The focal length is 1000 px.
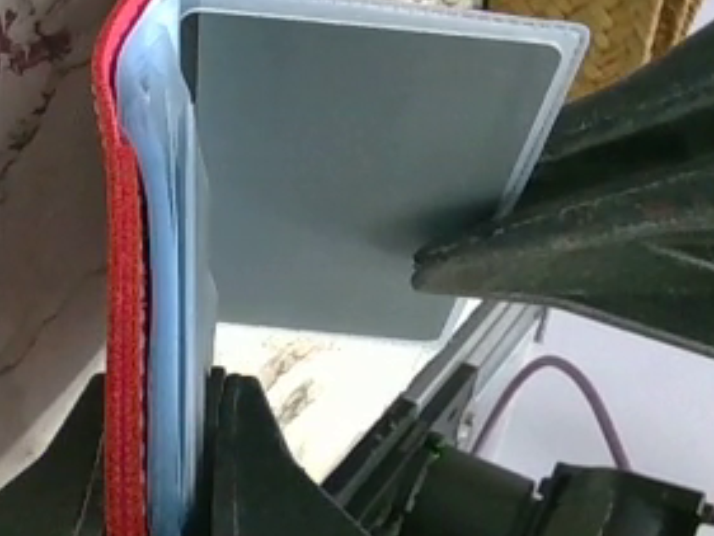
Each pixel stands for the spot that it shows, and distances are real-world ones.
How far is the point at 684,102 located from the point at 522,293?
42mm

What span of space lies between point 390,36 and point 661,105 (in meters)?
0.052

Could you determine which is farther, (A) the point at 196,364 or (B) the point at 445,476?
(B) the point at 445,476

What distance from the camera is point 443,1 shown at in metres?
0.346

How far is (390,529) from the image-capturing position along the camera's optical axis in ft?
1.647

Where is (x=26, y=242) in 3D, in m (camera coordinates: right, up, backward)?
(-0.059, 0.005, -0.173)

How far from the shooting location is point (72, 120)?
17.3 centimetres

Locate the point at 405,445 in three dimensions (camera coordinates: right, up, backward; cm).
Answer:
(2.3, -9.0, -51.1)

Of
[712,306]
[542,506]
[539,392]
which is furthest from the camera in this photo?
[539,392]

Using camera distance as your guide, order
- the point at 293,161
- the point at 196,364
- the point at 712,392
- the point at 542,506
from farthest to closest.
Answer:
1. the point at 712,392
2. the point at 542,506
3. the point at 293,161
4. the point at 196,364

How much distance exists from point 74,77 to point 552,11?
0.242 metres

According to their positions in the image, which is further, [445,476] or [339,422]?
[445,476]

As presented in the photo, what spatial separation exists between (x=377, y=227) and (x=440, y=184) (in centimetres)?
1.5

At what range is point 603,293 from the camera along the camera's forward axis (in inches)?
7.43

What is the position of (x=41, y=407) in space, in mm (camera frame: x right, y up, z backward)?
(-64, -28, -195)

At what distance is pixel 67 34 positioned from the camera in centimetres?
16.5

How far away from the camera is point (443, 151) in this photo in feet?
0.529

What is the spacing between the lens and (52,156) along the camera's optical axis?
172mm

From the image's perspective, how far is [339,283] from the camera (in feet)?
0.628

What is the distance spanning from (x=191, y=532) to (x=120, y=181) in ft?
0.138

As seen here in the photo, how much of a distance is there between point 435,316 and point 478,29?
7.5 cm

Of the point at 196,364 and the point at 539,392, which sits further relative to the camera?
the point at 539,392

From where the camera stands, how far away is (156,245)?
10.7 centimetres
